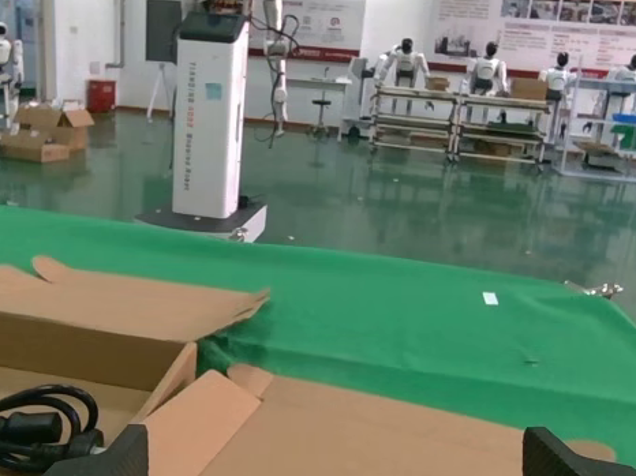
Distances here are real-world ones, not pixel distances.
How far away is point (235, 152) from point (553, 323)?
211.3cm

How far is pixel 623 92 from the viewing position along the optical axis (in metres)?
5.480

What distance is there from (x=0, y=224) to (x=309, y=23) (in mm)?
5936

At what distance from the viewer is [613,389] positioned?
1.718 feet

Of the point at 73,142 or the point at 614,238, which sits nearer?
the point at 614,238

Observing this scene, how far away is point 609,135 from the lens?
18.208 feet

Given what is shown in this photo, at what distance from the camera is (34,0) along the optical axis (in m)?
5.698

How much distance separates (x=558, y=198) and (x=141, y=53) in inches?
201.84

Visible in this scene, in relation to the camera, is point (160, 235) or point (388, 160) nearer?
point (160, 235)

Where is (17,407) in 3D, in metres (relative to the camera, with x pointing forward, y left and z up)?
(0.367, 0.211, -0.119)

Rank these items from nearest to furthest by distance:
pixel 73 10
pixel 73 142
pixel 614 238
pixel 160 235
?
pixel 160 235, pixel 614 238, pixel 73 142, pixel 73 10

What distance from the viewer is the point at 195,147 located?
98.51 inches

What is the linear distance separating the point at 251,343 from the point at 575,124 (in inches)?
233.96

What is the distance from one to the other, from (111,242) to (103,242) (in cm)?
1.2

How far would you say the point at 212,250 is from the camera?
2.603 feet

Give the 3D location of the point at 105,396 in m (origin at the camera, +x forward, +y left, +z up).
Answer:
(0.453, 0.182, -0.135)

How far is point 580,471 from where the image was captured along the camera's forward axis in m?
0.125

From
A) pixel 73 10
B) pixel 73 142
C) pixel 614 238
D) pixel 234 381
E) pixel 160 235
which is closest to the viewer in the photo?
pixel 234 381

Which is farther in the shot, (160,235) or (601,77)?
(601,77)

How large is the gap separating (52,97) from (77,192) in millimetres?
2942

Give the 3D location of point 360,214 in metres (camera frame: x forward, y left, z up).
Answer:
(3.798, -0.300, 0.166)

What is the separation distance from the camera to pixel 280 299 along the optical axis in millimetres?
656

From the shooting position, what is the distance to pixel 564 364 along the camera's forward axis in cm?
56.0
